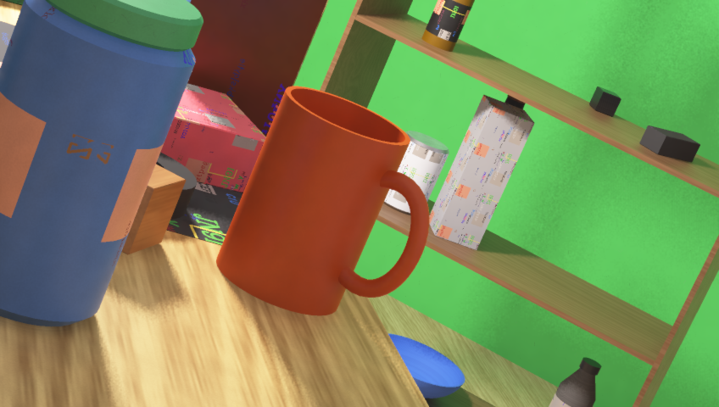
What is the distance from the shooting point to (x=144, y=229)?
81.8cm

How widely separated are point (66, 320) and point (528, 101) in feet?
5.019

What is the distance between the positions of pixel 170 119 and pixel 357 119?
205 mm

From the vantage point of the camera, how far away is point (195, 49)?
106.1 centimetres

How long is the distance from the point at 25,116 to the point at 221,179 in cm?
33.2

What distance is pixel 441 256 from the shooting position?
3549mm

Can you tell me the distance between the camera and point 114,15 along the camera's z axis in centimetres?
64.5

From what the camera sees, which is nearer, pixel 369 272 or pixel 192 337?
pixel 192 337

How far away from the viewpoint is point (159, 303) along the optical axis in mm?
771

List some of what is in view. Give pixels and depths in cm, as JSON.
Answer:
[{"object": "mug", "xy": [320, 205], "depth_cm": 81.7}]

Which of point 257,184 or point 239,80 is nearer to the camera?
point 257,184

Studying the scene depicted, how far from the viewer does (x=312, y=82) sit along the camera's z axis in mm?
3614

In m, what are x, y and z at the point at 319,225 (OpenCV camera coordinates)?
(-0.021, 0.012, 0.820)

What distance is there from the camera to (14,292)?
67.6 centimetres

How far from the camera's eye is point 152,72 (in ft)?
2.156

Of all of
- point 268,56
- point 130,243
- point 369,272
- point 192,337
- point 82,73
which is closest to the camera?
point 82,73

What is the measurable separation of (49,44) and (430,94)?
2.883m

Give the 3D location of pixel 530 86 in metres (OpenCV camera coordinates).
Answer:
(0.248, -0.169, 2.264)
